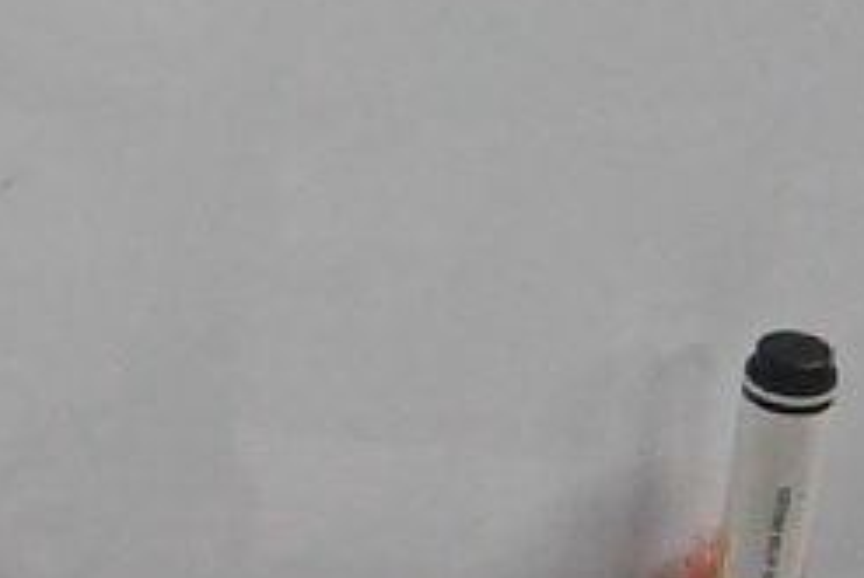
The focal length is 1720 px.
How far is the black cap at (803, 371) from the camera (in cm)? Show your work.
Actual size ≈ 1.5 cm
Endpoints: (746, 371), (834, 371)
Size in the image = 834 - 746 = 88 px
Distance = focal length · actual size / size in the image = 1720 · 1.5 / 88 = 29.3 cm
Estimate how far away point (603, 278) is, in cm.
29.8
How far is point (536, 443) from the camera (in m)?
0.31
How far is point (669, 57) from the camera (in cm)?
28.2
